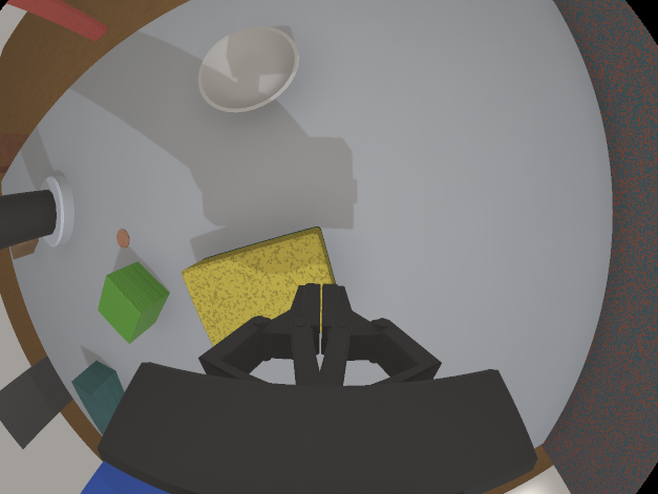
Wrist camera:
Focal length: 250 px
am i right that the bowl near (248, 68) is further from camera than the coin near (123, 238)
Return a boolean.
False
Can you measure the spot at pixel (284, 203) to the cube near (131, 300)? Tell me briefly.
Best guess: 15.0 cm.
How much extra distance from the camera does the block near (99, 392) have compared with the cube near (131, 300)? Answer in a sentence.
That's about 3.1 cm.
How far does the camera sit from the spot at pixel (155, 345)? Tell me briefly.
21.2 cm or so.
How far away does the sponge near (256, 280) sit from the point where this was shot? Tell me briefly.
Looks like 15.4 cm.
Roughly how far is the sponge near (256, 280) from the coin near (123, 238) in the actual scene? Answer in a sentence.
They're about 16.1 cm apart.
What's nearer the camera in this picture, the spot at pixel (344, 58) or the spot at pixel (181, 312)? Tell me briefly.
The spot at pixel (344, 58).
